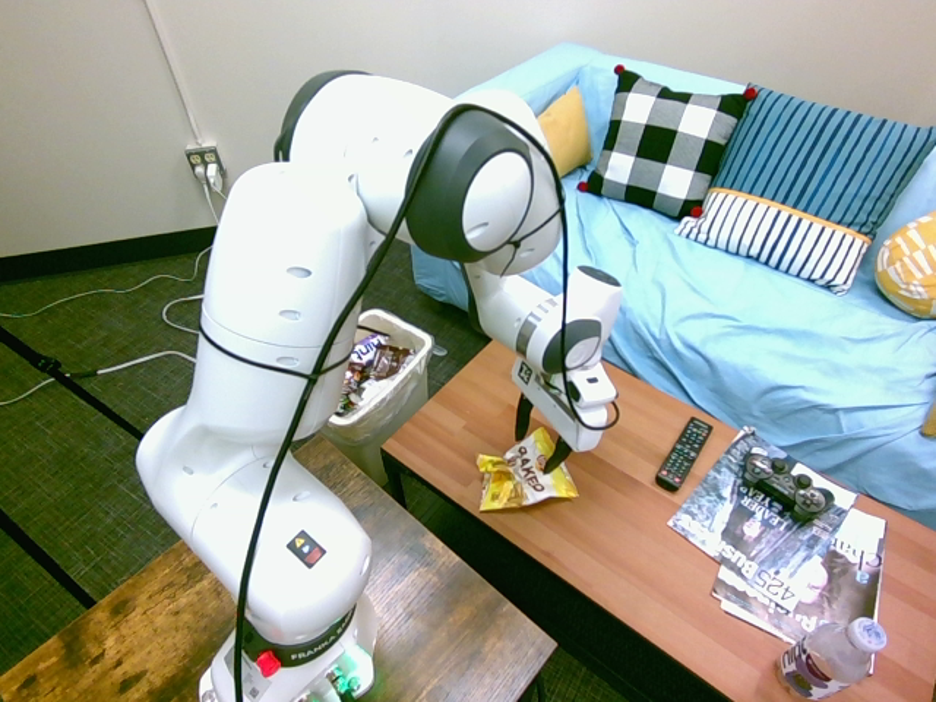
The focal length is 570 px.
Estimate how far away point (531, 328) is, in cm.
74.4
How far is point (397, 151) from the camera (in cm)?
38.2
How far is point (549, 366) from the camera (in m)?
0.748
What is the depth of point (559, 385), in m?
0.847
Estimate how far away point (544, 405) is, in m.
0.914
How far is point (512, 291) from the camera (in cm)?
77.7
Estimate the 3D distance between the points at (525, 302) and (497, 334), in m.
0.061
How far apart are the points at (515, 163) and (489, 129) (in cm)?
2.7
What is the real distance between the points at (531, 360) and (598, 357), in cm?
13.7
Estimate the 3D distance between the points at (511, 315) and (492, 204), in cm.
39.5
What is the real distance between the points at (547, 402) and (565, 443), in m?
0.070
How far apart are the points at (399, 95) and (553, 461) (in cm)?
65.6
